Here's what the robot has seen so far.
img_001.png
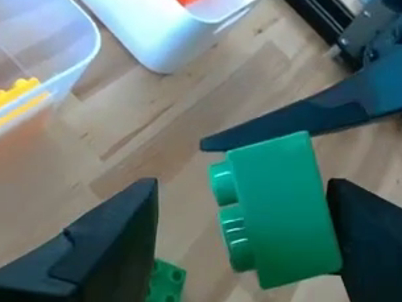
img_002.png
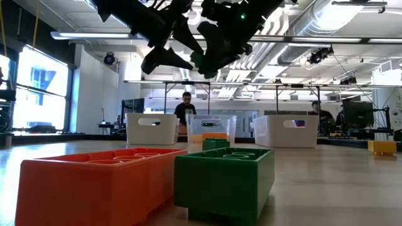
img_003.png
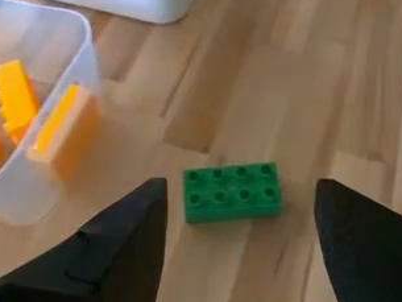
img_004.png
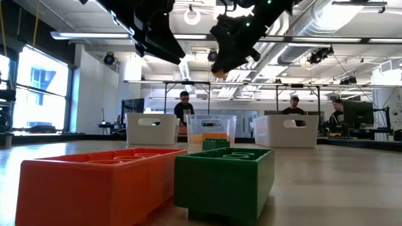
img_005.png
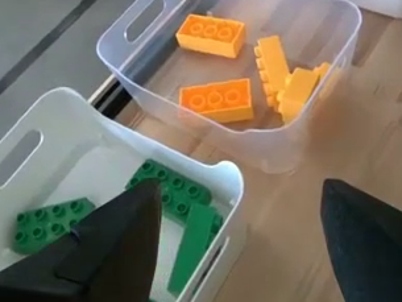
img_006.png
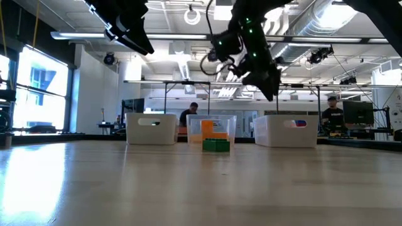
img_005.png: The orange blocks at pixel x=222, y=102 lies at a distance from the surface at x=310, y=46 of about 4.3 inches.
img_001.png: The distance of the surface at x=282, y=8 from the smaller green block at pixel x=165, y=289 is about 15.4 inches.
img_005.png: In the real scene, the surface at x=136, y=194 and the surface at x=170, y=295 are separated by 10.1 inches, point to point.
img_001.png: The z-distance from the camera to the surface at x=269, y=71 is 18.1 inches.
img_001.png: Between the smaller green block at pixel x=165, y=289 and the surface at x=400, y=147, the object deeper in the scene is the surface at x=400, y=147.
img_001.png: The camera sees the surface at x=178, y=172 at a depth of 13.6 inches.
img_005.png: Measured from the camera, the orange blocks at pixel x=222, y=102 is 15.0 inches away.
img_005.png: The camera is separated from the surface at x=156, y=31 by 16.9 inches.
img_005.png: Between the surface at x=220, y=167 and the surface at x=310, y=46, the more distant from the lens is the surface at x=310, y=46.
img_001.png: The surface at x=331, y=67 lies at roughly 20.5 inches from the camera.
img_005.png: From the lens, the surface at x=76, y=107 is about 14.6 inches away.
